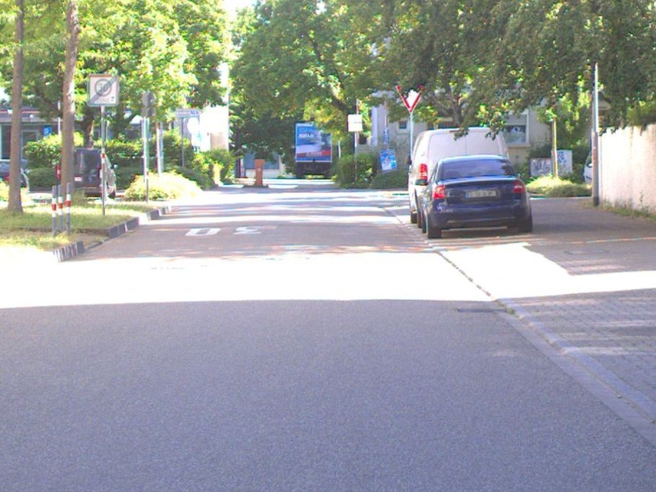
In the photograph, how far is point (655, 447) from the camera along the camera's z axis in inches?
511

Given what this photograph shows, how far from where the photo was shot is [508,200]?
4235cm

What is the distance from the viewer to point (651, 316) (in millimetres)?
22858

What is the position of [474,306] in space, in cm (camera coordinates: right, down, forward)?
(147, 59, 2498)

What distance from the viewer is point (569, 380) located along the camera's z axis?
16841 mm

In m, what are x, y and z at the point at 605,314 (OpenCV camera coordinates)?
(2.54, 0.63, 22.83)

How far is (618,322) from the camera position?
22.0 metres

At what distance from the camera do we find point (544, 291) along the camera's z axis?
88.0ft

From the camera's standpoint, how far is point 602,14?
37244 millimetres

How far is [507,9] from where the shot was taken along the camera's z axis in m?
41.9

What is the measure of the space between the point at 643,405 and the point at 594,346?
4.42 m

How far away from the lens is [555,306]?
2435 cm

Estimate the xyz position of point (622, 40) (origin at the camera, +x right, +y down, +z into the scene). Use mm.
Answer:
(4551, -3167, 38490)
